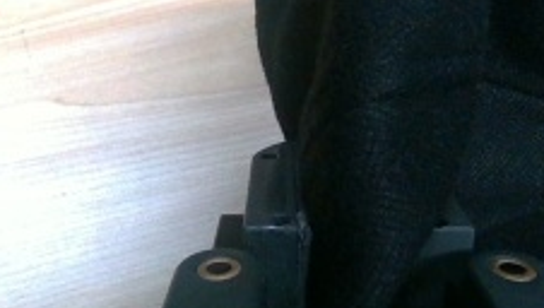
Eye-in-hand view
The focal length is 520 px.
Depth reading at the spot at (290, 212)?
about 8.3 cm
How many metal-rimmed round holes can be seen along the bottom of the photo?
There are two metal-rimmed round holes.
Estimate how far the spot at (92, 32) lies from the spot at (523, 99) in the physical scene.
about 17.7 cm
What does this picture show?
A dark piece of cloth hangs close to the camera between dark gripper parts, with a pale wood-grain surface on the left.
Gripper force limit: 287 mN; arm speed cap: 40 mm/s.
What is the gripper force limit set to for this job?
287 mN
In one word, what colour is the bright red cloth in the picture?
Black
